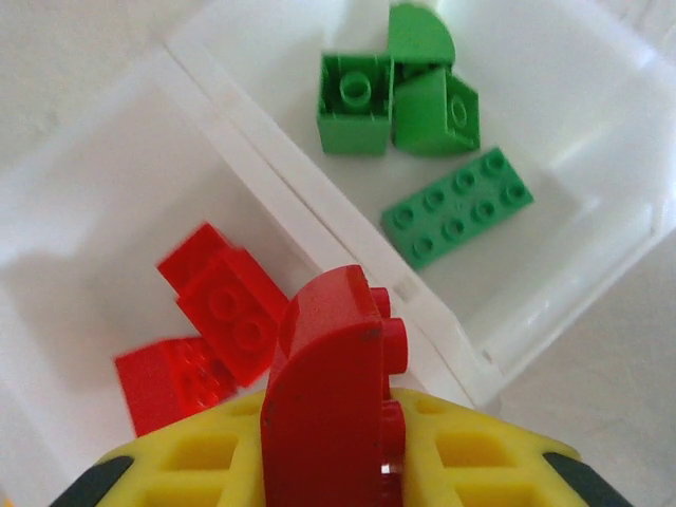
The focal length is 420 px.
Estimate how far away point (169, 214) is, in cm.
21.8
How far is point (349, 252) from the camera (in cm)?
13.2
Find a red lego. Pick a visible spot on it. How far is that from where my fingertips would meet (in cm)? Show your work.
Where the fingertips would meet: at (335, 411), depth ≈ 9.3 cm
Red lego: at (172, 379), depth ≈ 14.4 cm
Forward = object depth - fingertip depth = 14.4 - 9.3 = 5.1 cm
Right of the fingertips ≈ -5.6 cm
Down from the fingertips ≈ 0.9 cm
Distance = √(forward² + right² + down²) = √(5.1² + (-5.6)² + 0.9²) = 7.6 cm
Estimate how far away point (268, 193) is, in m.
0.137
